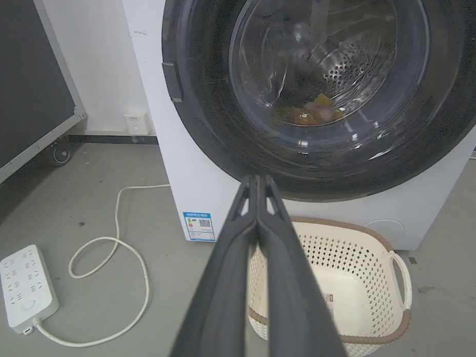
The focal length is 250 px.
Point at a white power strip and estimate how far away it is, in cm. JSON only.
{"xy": [29, 296], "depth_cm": 55.4}
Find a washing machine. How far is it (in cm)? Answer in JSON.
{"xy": [325, 87], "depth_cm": 44.5}
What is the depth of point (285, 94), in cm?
45.6
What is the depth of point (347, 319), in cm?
54.4
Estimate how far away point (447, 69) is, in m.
0.355
